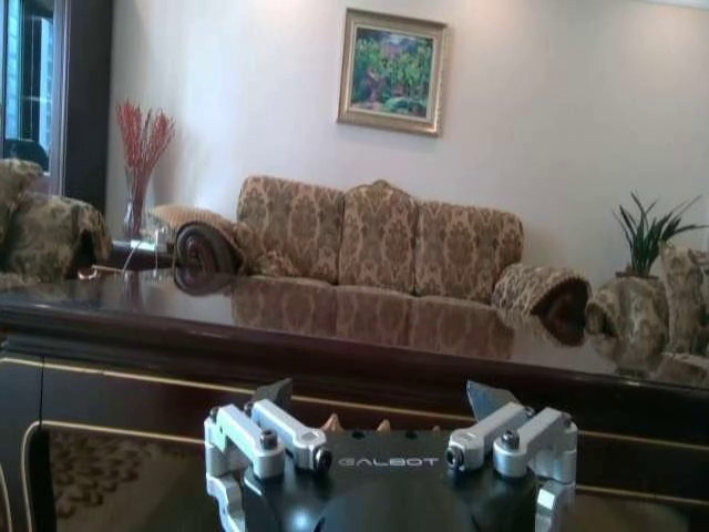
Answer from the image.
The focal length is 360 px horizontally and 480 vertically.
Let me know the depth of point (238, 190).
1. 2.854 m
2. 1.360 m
1
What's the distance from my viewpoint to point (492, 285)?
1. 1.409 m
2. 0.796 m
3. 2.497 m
3
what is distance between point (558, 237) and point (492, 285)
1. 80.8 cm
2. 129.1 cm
1
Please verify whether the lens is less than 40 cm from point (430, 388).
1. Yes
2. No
2
